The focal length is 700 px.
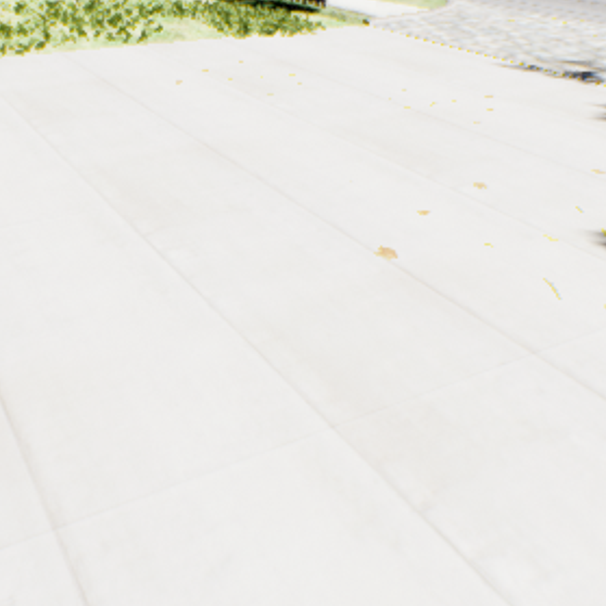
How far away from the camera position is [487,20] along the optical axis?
40.2ft

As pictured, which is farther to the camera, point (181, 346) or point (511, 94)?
point (511, 94)

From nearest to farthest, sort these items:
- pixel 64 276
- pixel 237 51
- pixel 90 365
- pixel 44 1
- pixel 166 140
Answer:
pixel 90 365 < pixel 64 276 < pixel 166 140 < pixel 237 51 < pixel 44 1

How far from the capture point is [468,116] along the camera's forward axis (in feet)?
24.3

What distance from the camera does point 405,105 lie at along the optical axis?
7.61 meters

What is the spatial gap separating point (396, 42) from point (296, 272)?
739 cm

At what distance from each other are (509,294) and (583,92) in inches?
206

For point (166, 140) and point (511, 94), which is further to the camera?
point (511, 94)

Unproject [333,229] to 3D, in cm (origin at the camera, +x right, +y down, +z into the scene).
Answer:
(18, -52, 484)

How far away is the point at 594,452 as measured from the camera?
3.27m

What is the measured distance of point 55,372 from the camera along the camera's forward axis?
3191 millimetres

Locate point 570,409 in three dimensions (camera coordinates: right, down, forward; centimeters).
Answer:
(115, 45, 350)

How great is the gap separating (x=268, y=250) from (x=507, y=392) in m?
1.65

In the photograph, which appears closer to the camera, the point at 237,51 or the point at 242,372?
the point at 242,372

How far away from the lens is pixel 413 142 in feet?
21.6

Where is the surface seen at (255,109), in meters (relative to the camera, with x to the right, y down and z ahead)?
(-0.51, -2.01, 7.09)

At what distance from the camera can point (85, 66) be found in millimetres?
8177

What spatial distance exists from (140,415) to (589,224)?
3.66m

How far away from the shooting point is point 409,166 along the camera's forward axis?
603cm

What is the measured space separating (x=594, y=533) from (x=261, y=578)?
125 centimetres

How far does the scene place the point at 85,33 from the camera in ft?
31.7

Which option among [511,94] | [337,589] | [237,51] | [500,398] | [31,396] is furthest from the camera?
[237,51]

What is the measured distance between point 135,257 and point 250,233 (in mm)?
836
